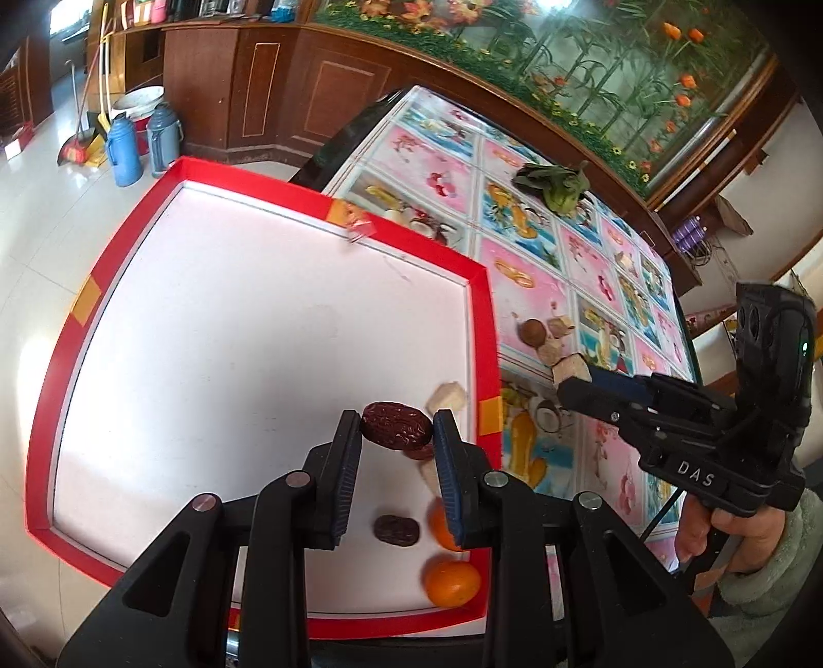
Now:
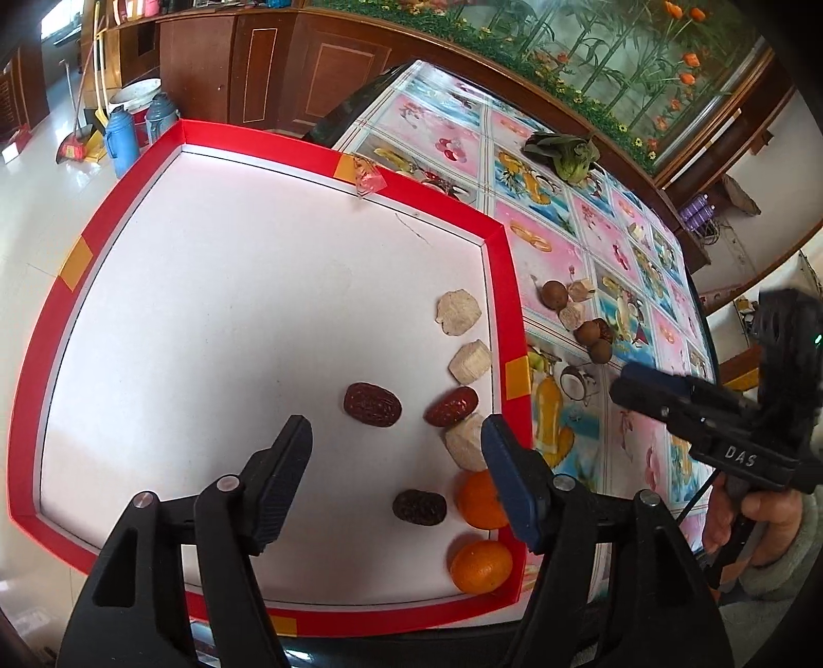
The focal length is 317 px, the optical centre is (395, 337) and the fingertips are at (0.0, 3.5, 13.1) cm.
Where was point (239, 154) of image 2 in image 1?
[237, 194]
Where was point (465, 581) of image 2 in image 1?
[437, 595]
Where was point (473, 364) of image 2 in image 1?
[450, 403]
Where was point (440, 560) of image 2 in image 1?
[414, 577]
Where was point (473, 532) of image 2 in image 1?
[446, 553]
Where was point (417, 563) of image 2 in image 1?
[393, 578]
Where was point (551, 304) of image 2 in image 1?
[529, 342]
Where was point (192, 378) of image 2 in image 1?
[193, 412]
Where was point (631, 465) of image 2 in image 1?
[605, 491]
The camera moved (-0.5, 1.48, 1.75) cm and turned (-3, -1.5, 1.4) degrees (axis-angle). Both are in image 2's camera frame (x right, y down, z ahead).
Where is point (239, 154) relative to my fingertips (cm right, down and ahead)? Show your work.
In image 1: (237, 194)
Lens distortion: too large to triangulate
Depth ≈ 17.6 cm
Right of the camera ≈ -10.9 cm
Down from the camera ≈ -12.9 cm
Offset = (right, down, depth) − fingertips = (-10.9, -12.9, 17.6) − (0.0, 3.5, 13.1) = (-10.9, -16.4, 4.5) cm
If I closed now, would that point be between the fingertips? no
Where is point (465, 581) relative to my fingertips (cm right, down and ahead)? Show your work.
In image 1: (437, 595)
Lens distortion: too large to triangulate
Depth ≈ 11.7 cm
Right of the camera ≈ 3.4 cm
Down from the camera ≈ 11.8 cm
Offset = (right, down, depth) − fingertips = (3.4, 11.8, 11.7) − (0.0, 3.5, 13.1) = (3.4, 8.3, -1.4) cm
If I closed now, would that point be between the fingertips? no
